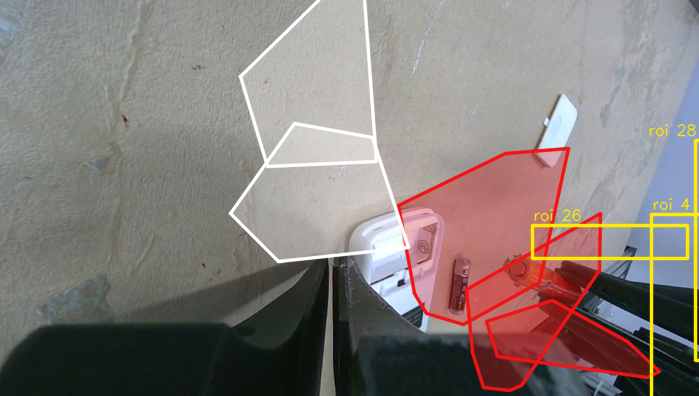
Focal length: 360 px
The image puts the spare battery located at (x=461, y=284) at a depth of 236 mm.
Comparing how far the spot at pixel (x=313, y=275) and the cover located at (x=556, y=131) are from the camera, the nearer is the spot at pixel (x=313, y=275).
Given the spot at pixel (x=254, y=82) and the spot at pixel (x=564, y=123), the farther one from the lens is the spot at pixel (x=564, y=123).
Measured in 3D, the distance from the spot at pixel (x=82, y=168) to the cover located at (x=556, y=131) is 287 mm.
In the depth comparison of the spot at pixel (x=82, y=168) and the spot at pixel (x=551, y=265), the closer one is the spot at pixel (x=82, y=168).
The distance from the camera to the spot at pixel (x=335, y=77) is 131 mm.
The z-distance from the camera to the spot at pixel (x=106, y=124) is 91 mm.
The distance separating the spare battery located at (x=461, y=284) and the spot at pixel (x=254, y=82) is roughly 186 mm.
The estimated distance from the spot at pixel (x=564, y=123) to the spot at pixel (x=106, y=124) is 290 mm.
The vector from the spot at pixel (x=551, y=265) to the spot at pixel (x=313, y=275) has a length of 348 mm.
